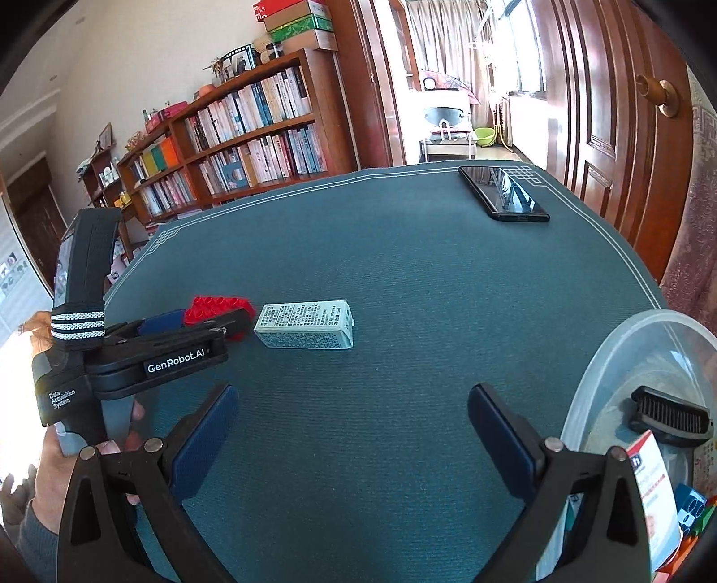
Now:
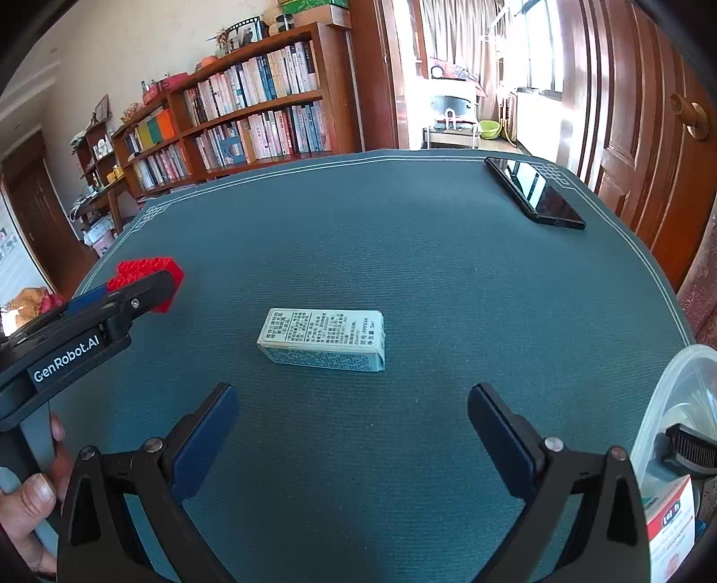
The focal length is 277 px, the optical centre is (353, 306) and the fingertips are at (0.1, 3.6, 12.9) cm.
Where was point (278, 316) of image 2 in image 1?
[270, 309]
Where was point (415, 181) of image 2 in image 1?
[395, 195]
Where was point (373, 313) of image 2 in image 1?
[340, 302]
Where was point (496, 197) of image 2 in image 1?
[465, 201]
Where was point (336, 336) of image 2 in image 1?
[312, 320]
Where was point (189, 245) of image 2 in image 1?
[199, 264]
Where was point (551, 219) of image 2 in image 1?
[514, 215]
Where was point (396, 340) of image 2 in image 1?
[361, 324]
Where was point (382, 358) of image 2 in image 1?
[348, 337]
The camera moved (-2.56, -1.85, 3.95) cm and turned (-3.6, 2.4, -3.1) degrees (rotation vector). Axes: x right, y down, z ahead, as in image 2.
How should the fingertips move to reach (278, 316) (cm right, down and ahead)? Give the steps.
Same point in image 1: (270, 309)
Lens distortion: small
Corrected for the turn = (270, 309) rotated by (3.6, -2.4, 3.1) degrees = (257, 287)
Parallax in y = 287 - 316 = -29 px
Pixels from centre = 287 - 306 = -19 px
Depth = (focal length · move down - pixels from centre · move ahead) / parallax = (277 · (-1.85) - (-19) · 3.95) / (-29) = (-512.45 - (-75.05)) / (-29) = -437.4 / (-29) = 15.1 cm
Right of the camera = (x - centre x) · depth / focal length = (278 - 353) · 15.1 / 277 = -4.1 cm
Down from the camera = (y - centre y) · depth / focal length = (316 - 306) · 15.1 / 277 = 0.5 cm
Offset = (right, down, depth) - fingertips = (-4.1, 0.5, 15.1) - (0.1, 3.6, 12.9) = (-4.2, -3.1, 2.2) cm
Between the fingers? no
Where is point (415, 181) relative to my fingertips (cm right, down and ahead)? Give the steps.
Same point in image 1: (395, 195)
Lens distortion: too large to triangulate
Depth ≈ 28.6 cm
Right of the camera ≈ 7.1 cm
Down from the camera ≈ -14.3 cm
Offset = (right, down, depth) - fingertips = (7.1, -14.3, 28.6) - (0.1, 3.6, 12.9) = (7.0, -17.9, 15.7) cm
Between the fingers? no
